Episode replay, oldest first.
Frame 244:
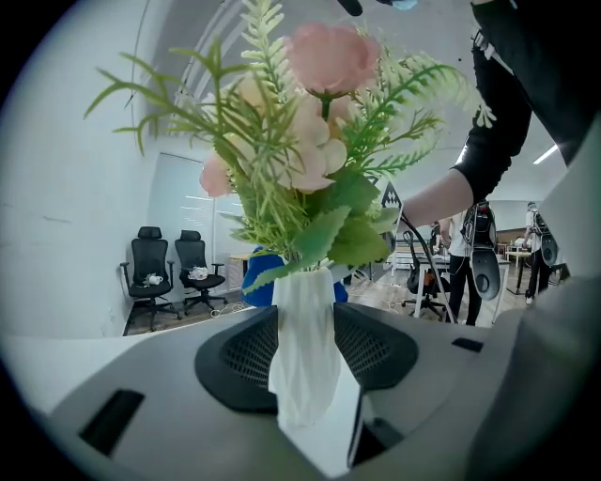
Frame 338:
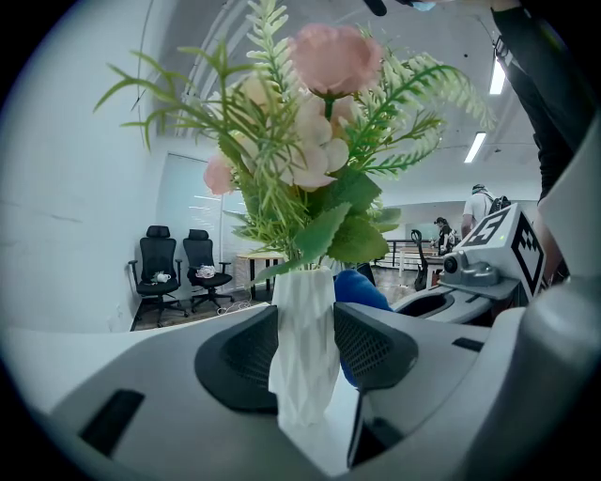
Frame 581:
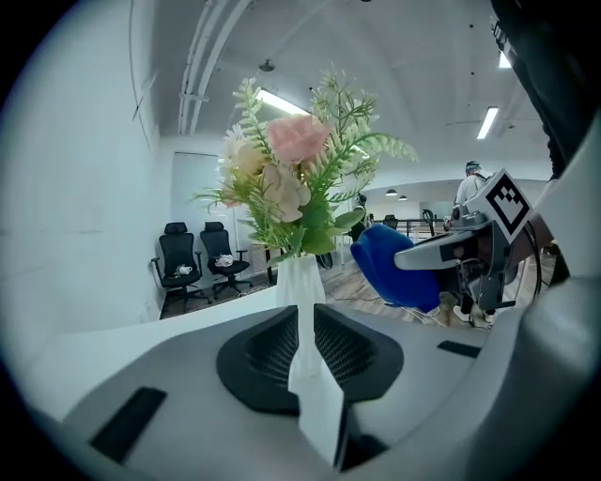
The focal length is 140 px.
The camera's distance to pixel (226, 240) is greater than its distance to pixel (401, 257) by 215 centimeters.
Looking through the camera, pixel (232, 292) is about 202 centimeters away.
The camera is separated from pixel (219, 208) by 228 centimeters.
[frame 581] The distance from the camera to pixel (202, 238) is 194 centimeters.
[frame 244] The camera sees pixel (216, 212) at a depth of 230 centimeters.
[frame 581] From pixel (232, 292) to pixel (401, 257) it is 240 centimeters.
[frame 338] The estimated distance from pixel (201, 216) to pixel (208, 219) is 11 centimeters.
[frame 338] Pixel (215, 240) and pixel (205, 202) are 68 centimeters apart.
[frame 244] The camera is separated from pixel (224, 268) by 245 centimeters.
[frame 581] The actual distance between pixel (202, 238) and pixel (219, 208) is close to 64 centimeters.
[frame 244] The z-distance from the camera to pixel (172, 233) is 171 centimeters.
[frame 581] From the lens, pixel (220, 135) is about 209 centimeters away.
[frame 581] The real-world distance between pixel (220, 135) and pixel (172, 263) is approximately 237 centimeters.
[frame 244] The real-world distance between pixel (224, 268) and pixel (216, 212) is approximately 108 centimeters.
